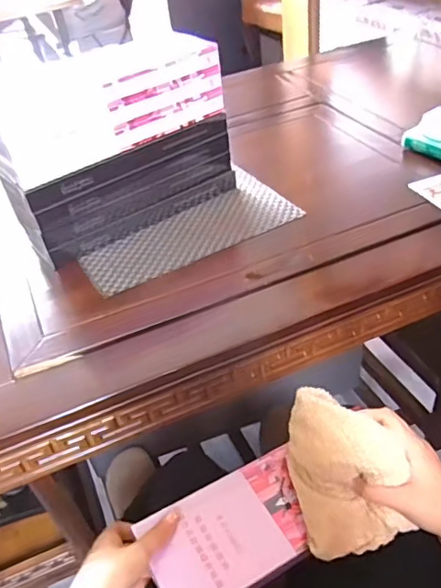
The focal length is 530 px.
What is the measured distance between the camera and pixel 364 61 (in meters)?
2.31

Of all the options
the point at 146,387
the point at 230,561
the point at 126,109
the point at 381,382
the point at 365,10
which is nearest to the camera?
the point at 230,561

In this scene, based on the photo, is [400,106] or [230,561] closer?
[230,561]

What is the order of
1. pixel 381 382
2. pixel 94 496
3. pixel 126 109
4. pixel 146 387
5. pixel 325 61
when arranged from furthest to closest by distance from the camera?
pixel 325 61 → pixel 381 382 → pixel 94 496 → pixel 126 109 → pixel 146 387

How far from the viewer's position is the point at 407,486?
1.492 feet

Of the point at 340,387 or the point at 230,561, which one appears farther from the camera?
the point at 340,387

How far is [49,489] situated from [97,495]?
416mm

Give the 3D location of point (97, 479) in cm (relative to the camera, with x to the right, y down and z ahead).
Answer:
(-25.3, 38.2, 107.0)

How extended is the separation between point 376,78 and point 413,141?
5.422ft

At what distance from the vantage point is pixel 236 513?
0.49m

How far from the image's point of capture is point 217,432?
44.11 inches

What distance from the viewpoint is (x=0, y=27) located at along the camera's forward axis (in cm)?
202.0

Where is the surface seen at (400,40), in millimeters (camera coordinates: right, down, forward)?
(688, -959, 2091)

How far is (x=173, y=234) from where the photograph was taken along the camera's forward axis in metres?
0.71

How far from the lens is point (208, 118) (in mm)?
708

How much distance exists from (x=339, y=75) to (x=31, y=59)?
130.1cm

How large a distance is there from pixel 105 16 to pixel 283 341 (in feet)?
8.31

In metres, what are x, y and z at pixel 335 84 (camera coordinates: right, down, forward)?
(0.529, -0.952, 2.510)

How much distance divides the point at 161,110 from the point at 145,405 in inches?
13.99

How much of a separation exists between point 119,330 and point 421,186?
0.45 m

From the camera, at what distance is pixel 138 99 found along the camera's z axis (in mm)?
637

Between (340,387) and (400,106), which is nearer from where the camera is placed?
(340,387)

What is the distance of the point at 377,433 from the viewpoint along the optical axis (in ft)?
1.54
